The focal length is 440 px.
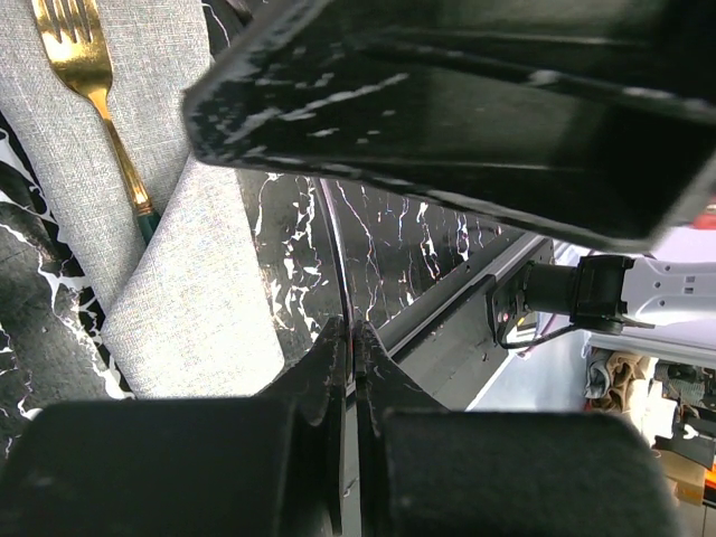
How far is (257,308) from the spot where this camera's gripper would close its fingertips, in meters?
0.117

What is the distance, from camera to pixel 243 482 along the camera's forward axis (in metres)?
0.037

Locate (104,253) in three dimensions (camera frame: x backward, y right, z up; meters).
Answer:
(-0.193, -0.113, 0.009)

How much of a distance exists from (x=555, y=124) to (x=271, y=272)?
9.29 inches

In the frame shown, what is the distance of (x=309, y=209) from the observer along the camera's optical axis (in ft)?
1.001

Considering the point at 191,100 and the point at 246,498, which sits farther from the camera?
the point at 191,100

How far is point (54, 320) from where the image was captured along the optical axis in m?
0.199

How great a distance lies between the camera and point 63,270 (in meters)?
0.199

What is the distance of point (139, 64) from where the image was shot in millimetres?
199

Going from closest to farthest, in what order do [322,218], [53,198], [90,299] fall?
[53,198]
[90,299]
[322,218]

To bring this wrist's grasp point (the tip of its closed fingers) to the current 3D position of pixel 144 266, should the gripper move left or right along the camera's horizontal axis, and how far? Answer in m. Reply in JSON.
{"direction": "left", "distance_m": 0.096}

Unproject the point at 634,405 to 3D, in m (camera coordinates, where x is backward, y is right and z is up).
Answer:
(-0.859, 0.548, -0.265)

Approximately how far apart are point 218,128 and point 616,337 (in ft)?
3.051

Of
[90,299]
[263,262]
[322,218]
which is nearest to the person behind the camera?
[90,299]

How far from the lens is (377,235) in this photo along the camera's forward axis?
0.361 meters

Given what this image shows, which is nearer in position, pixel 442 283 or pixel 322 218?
pixel 322 218

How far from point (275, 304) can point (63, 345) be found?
0.122 metres

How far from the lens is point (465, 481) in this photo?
37 mm

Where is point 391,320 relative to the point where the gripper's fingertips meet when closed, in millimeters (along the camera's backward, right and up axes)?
(-239, 30, -23)

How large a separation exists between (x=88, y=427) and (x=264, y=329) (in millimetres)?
229

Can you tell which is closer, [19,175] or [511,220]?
[511,220]

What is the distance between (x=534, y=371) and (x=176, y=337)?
0.573 meters

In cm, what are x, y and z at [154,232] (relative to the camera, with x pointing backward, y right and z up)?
(-20.2, -9.5, 1.9)

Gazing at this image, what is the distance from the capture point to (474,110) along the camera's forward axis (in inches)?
2.69

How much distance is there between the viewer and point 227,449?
3.8 cm

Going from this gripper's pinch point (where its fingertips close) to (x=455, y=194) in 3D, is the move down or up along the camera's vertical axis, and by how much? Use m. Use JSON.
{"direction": "up", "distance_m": 0.033}
